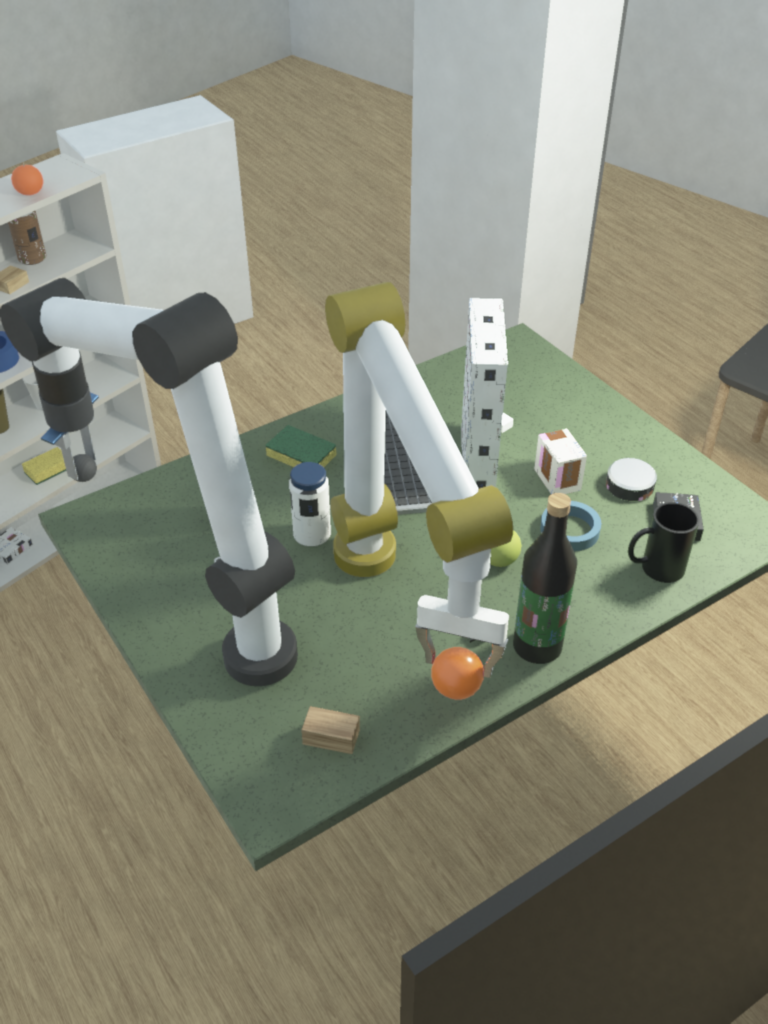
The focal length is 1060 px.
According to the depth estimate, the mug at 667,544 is 1.7 metres from the camera.
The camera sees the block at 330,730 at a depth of 1.5 metres.
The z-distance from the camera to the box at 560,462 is 1.8 metres.
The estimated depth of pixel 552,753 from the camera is 2.4 metres.
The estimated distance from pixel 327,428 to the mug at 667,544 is 0.7 metres.
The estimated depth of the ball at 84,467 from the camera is 1.7 metres.
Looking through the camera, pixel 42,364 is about 1.5 metres away.
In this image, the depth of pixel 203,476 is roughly 1.4 metres.
